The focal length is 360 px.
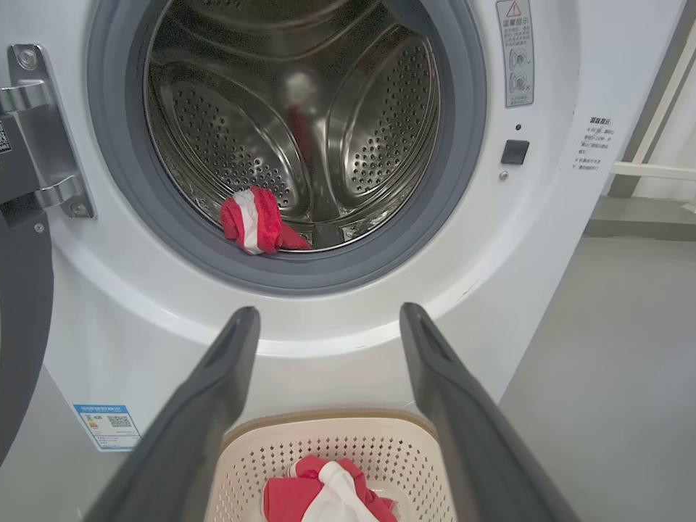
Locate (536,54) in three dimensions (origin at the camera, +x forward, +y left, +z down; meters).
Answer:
(0.275, -0.144, -0.159)

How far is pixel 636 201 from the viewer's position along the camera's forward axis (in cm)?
127.0

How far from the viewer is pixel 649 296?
103.8cm

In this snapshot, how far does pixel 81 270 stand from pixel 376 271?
287 mm

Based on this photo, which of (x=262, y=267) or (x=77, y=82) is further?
(x=262, y=267)

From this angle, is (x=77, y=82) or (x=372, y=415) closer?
(x=77, y=82)

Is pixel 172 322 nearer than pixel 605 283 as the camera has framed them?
Yes

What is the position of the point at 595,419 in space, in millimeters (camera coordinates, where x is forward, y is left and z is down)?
(636, -461, 295)

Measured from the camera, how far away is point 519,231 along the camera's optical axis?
34.5 centimetres

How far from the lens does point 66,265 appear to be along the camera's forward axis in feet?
1.045

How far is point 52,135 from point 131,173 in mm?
59

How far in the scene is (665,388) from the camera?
0.727 meters

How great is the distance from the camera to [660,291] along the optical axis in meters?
1.067

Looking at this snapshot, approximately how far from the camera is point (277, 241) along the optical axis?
383 mm

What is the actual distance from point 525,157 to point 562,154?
0.028m

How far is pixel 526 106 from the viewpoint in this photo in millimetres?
297

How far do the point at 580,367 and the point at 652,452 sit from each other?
194 millimetres

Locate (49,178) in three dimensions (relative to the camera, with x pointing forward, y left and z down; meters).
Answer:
(0.273, 0.237, -0.066)

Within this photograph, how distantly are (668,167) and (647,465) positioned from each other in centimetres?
108.1

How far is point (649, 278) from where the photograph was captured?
3.660 ft

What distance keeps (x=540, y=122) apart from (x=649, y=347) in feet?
2.784

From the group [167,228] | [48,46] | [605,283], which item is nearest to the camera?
[48,46]

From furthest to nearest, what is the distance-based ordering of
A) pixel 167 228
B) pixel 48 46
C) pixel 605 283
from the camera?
pixel 605 283 → pixel 167 228 → pixel 48 46
